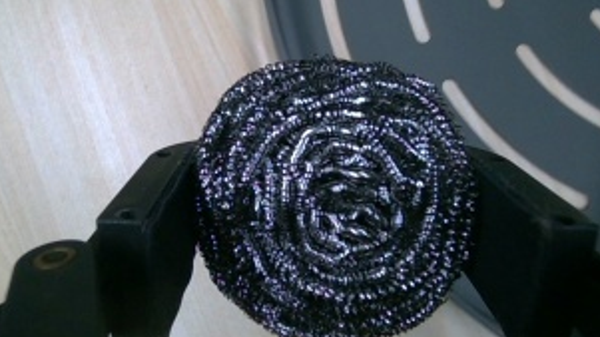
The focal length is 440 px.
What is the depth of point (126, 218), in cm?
7.0
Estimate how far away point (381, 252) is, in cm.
7.9
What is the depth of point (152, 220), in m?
0.069
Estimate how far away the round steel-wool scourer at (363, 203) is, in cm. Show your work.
True span ~ 5.2 cm
Opposite edges: (200, 203), (473, 203)
Span in pixels = 473 - 200 = 273 px
Distance = focal length * true span / span in pixels = 440 * 5.2 / 273 = 8.4 cm
